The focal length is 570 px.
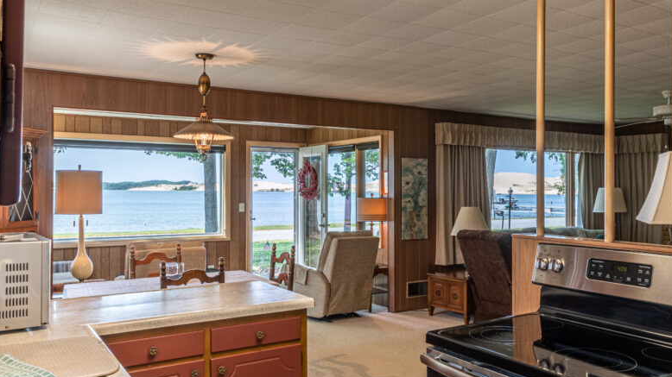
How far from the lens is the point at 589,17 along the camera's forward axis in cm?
306

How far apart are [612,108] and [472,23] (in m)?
1.30

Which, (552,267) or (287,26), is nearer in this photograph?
(552,267)

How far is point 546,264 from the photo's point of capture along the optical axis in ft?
7.20

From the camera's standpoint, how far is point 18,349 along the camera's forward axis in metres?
1.87

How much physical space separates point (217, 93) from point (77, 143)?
251 cm

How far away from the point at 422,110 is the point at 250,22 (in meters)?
3.57

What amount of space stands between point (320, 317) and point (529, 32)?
3.60m

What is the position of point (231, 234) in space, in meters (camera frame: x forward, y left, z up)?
(7.42, 1.34, -0.59)

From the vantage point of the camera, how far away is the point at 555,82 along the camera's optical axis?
16.1 ft

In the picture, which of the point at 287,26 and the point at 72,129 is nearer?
the point at 287,26

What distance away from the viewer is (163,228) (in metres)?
7.34

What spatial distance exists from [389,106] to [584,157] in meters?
3.55

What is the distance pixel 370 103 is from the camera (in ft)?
19.9

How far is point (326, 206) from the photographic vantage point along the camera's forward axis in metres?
7.74

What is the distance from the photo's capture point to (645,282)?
1.82 m

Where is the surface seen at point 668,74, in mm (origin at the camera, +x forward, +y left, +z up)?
(4472, -2704, 929)

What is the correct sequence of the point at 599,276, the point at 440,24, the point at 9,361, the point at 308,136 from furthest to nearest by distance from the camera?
the point at 308,136
the point at 440,24
the point at 599,276
the point at 9,361

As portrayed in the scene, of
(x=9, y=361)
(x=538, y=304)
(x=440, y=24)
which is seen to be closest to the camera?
(x=9, y=361)

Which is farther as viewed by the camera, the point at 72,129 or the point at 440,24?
the point at 72,129

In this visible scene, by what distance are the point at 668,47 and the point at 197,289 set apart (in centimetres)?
331

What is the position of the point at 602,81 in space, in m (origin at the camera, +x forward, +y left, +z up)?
(4.79, -2.31, 0.93)

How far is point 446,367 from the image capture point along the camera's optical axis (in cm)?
184
